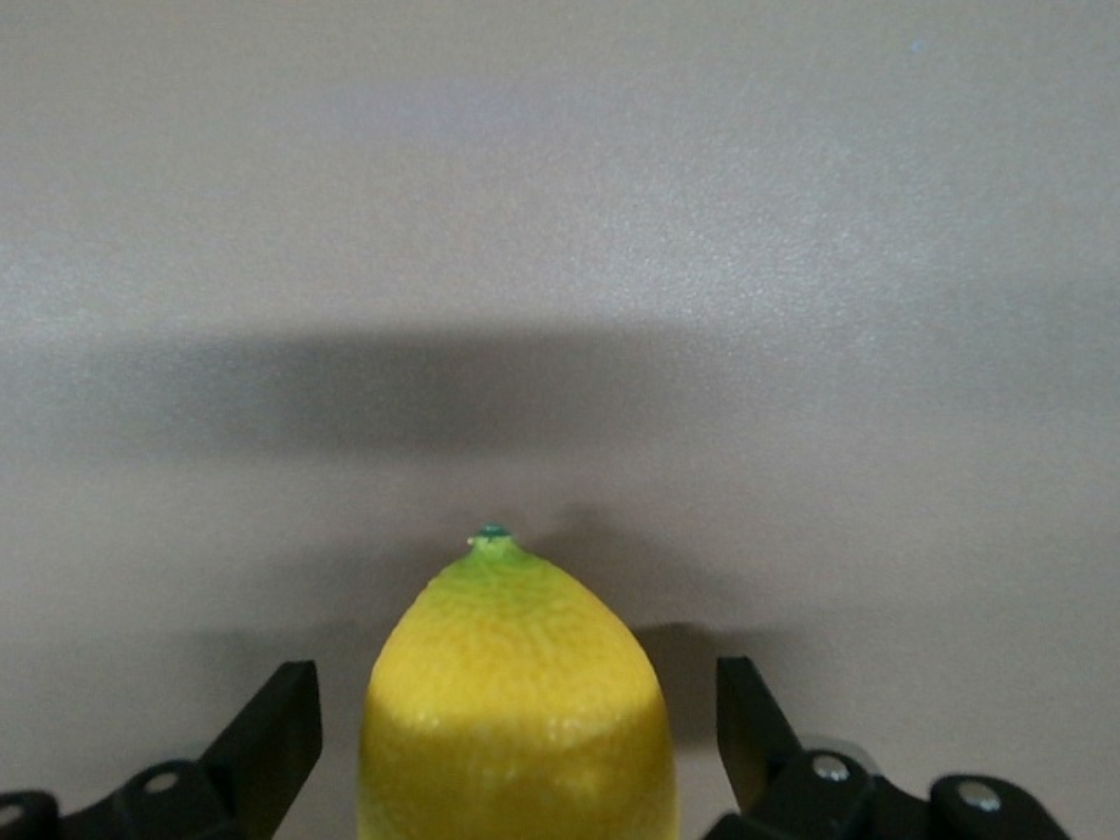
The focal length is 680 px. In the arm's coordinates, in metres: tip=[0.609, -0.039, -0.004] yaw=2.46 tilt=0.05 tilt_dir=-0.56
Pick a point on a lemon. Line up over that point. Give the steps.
Lemon: pixel (517, 657)
Going straight down, the gripper lands at: (519, 669)
Offset right in the picture ≈ 0.005 m
Offset up in the picture ≈ 0.024 m
Picture right, in the arm's axes = (cos(yaw), sin(yaw)) = (cos(2.46), sin(2.46)) = (-0.777, 0.630)
Picture up, in the arm's axes = (-sin(yaw), cos(yaw)) = (-0.630, -0.777)
Move = offset right · picture right + offset up · picture up = 0.005 · (-0.777, 0.630) + 0.024 · (-0.630, -0.777) = (-0.019, -0.015) m
Target = tip + move = (0.609, -0.039) + (-0.019, -0.015) = (0.590, -0.054) m
Length of the move = √((-0.019)² + (-0.015)²) = 0.024 m
Already lined up (within 0.02 m)? 0.024 ≥ 0.02, so no
